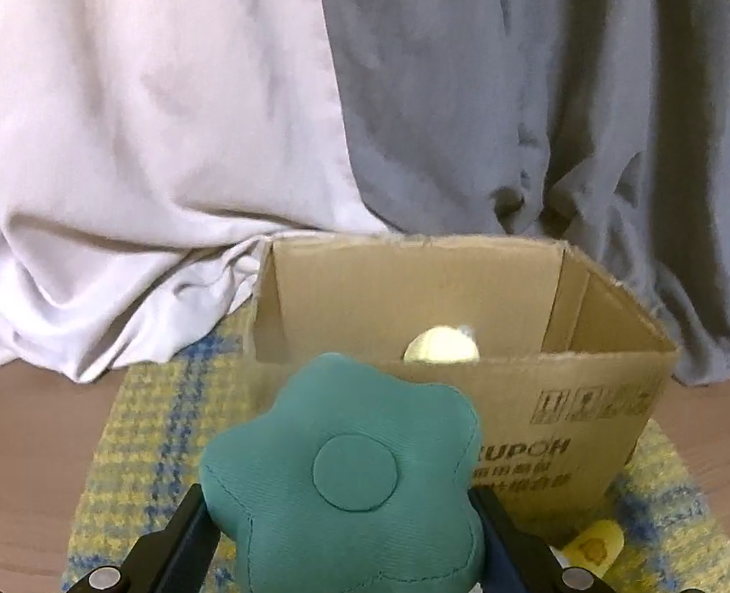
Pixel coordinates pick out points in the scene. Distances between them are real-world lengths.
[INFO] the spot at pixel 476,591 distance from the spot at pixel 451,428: 134 millimetres
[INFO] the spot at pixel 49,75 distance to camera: 267 millimetres
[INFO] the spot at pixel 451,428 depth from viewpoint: 110 millimetres
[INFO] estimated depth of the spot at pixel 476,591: 179 millimetres
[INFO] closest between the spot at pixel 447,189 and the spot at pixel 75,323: the spot at pixel 75,323
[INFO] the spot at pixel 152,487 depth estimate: 289 millimetres
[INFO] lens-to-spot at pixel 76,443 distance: 328 millimetres
